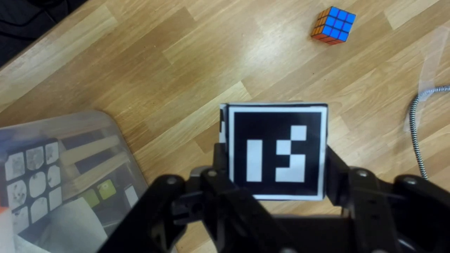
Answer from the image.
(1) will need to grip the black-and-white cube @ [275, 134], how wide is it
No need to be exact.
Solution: 6 centimetres
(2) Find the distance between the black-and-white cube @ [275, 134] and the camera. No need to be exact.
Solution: 14 centimetres
